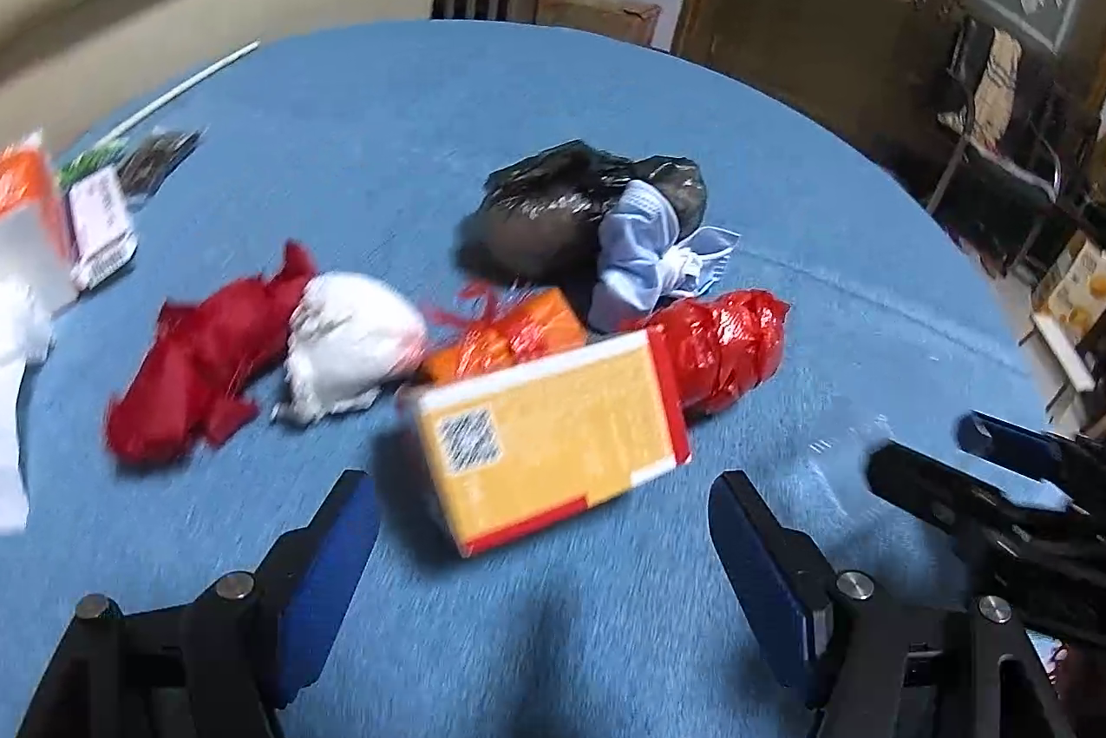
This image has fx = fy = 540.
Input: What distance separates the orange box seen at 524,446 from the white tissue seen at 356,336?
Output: Approximately 76mm
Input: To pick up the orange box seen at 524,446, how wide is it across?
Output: Approximately 47mm
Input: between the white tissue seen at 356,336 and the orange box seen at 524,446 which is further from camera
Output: The white tissue
